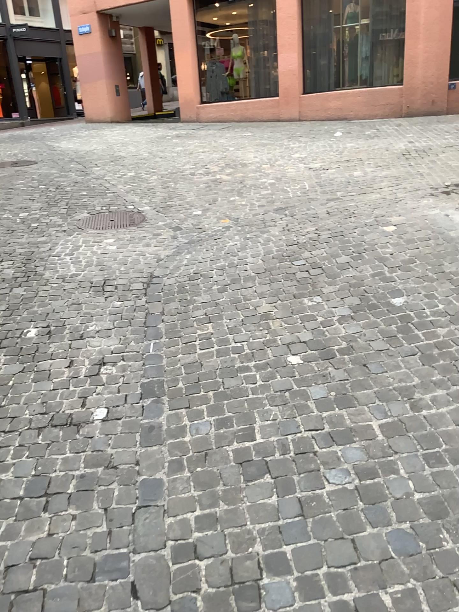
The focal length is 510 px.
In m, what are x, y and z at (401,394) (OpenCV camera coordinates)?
(0.79, 0.44, 2.33)

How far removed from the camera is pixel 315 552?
1.67m

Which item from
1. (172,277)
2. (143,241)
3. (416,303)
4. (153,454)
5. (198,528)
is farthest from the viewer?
(143,241)

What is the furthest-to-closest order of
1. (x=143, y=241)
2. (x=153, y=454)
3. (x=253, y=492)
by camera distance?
(x=143, y=241), (x=153, y=454), (x=253, y=492)

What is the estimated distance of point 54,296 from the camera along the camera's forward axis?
3.69 meters

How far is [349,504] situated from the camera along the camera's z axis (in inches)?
71.8

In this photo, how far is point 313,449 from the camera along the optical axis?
6.86 feet

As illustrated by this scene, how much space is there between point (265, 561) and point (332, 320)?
161cm

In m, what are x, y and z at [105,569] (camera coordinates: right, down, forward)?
(-0.41, 0.90, 1.69)

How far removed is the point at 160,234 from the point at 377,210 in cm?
200

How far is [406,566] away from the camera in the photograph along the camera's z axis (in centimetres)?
159

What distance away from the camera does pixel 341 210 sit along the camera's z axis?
185 inches

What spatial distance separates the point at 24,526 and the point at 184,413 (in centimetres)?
82

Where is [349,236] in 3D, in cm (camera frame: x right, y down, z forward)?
(97, -51, 410)

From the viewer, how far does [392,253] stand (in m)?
3.67

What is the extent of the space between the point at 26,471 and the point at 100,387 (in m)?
0.62

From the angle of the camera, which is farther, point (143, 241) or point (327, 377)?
point (143, 241)

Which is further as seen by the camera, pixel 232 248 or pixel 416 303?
pixel 232 248

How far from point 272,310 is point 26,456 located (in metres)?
1.65

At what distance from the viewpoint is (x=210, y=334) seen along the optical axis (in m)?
3.05

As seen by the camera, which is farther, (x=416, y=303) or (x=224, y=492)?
(x=416, y=303)

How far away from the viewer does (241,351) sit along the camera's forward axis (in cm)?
284

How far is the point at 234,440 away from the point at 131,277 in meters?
2.05
